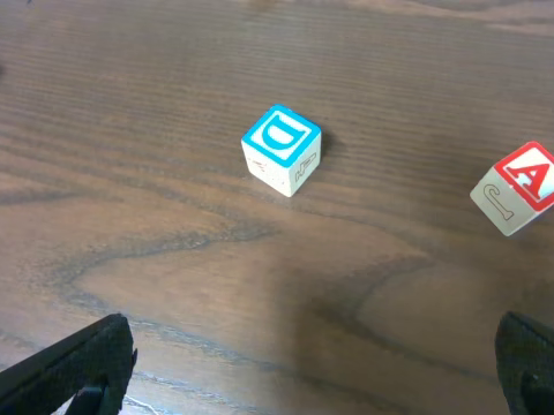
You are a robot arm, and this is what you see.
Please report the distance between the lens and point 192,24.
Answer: roughly 26.5 centimeters
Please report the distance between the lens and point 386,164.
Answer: roughly 20.4 centimeters
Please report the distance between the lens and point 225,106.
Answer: roughly 23.1 centimeters
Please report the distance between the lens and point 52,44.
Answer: roughly 26.7 centimeters
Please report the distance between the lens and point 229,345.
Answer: roughly 17.1 centimeters
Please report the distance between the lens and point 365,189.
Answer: roughly 19.8 centimeters
